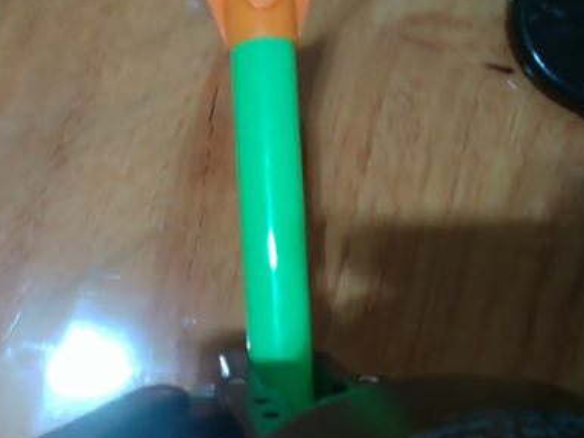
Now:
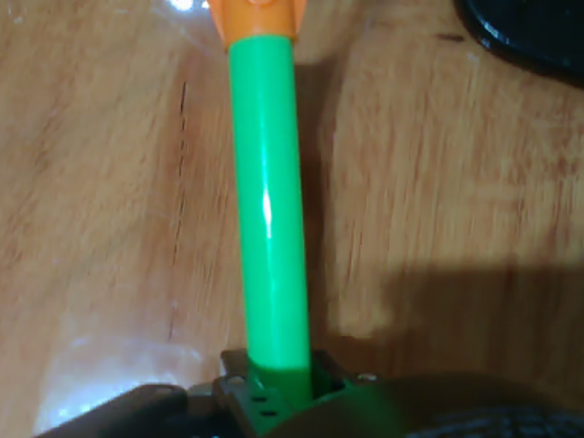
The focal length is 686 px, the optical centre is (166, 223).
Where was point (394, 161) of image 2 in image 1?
[427, 195]
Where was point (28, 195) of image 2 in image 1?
[41, 190]
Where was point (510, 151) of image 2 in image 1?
[547, 196]
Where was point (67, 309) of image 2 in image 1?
[74, 315]
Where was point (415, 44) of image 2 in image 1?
[463, 72]
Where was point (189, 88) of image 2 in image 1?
[221, 94]
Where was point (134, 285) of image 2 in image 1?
[146, 297]
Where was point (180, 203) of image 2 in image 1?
[201, 215]
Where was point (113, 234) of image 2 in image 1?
[128, 242]
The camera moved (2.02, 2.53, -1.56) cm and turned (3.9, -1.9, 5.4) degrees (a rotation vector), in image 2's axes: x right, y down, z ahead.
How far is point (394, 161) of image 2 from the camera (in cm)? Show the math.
In image 1: (427, 195)
Lens distortion: small
Without the rotation = (427, 195) rotated by (-3.9, 1.9, -5.4) degrees = (451, 216)
Parallax in x = 451 - 394 = 57 px
Pixels from centre = 451 - 166 = 285 px
Depth = (focal length * move right - pixels from centre * move ahead) / parallax = (686 * 2.02 - 285 * (-1.56)) / 57 = (1385.72 - (-444.6)) / 57 = 1830.32 / 57 = 32.1 cm
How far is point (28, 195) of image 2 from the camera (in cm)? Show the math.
In image 1: (41, 190)
Lens distortion: small
Without the rotation = (41, 190) rotated by (-3.9, 1.9, -5.4) degrees = (64, 247)
Parallax in y = 247 - 195 = 52 px
Pixels from centre = 247 - 223 = 24 px
Depth = (focal length * move down - pixels from centre * move ahead) / parallax = (686 * 2.53 - 24 * (-1.56)) / 52 = (1735.58 - (-37.44)) / 52 = 1773.02 / 52 = 34.1 cm
